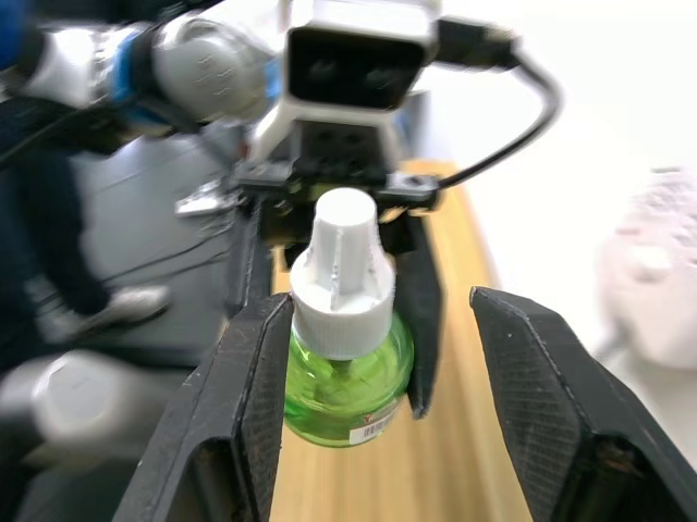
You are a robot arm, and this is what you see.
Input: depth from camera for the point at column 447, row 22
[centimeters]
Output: Approximately 14.0 cm
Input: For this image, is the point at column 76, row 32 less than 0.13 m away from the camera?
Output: No
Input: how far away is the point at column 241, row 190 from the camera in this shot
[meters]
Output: Approximately 0.148 m
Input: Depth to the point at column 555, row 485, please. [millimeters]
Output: Approximately 65 mm
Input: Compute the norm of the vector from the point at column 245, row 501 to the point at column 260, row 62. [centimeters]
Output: Approximately 24.3 cm
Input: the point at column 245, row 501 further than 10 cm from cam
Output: No
